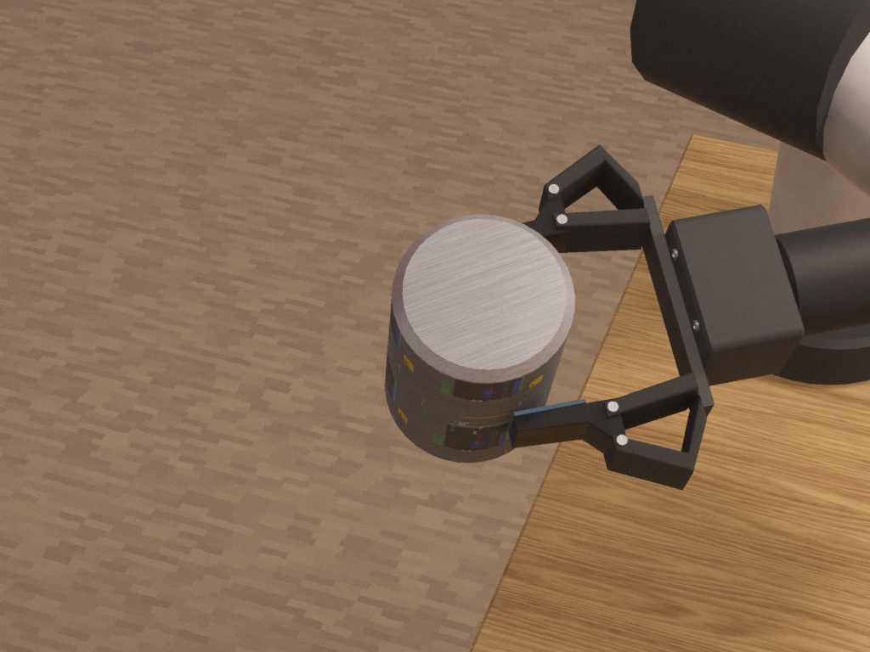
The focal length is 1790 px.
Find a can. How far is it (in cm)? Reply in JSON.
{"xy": [474, 334], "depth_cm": 71.1}
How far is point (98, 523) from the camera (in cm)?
211.4
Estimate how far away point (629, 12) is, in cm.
300.2
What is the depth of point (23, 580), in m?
2.05
